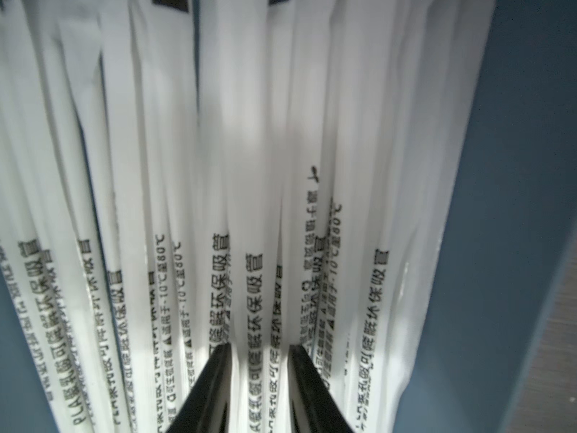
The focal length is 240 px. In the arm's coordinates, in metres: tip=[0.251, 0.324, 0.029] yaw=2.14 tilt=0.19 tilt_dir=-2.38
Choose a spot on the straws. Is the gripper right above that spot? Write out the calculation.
Straws: pixel (249, 169)
Spot straight below the gripper: (269, 352)
Gap right in the picture ≈ -0.007 m
Gap up in the picture ≈ 0.067 m
Picture right, in the arm's axes = (cos(yaw), sin(yaw)) = (cos(2.14), sin(2.14)) = (-0.539, 0.842)
Picture up, in the arm's axes = (-sin(yaw), cos(yaw)) = (-0.842, -0.539)
Move = gap right · picture right + gap up · picture up = -0.007 · (-0.539, 0.842) + 0.067 · (-0.842, -0.539) = (-0.053, -0.042) m
Goal = tip + move = (0.251, 0.324) + (-0.053, -0.042) = (0.198, 0.282) m
Distance to move = √((-0.053)² + (-0.042)²) = 0.068 m
Lined up (within 0.02 m)? 0.068 ≥ 0.02, so no
